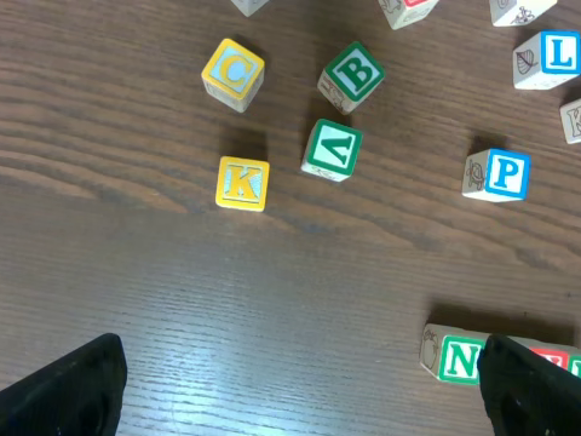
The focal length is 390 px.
remaining stroke from the fingertips to the wooden cube seen at 547,58:
22 cm
fingertip-to-block seen at 233,73 displacement:
left: 4 cm / up: 5 cm / forward: 19 cm
left/right shift for the wooden cube seen at 547,58:
right: 17 cm
